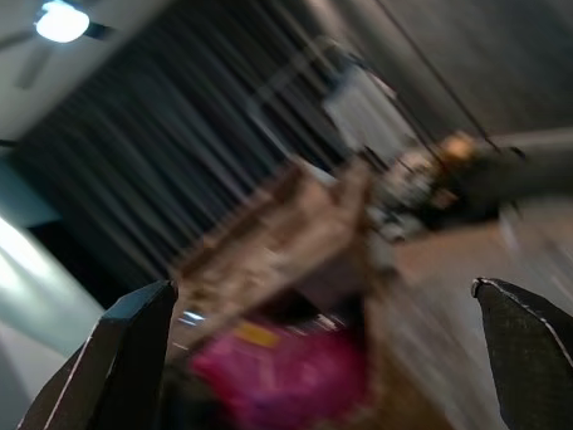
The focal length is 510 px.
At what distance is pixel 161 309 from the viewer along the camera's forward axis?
0.095 meters

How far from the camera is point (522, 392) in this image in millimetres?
92

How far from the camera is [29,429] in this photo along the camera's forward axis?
0.067 meters

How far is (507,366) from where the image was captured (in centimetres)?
9.7

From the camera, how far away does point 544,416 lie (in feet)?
0.270

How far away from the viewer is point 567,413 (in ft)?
0.247
